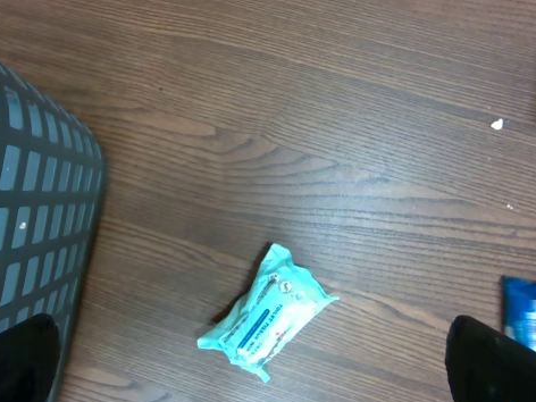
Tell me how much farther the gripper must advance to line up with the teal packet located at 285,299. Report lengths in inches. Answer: approx. 8.3 inches
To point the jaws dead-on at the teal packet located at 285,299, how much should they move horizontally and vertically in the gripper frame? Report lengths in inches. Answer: right 1.4 inches and down 6.5 inches
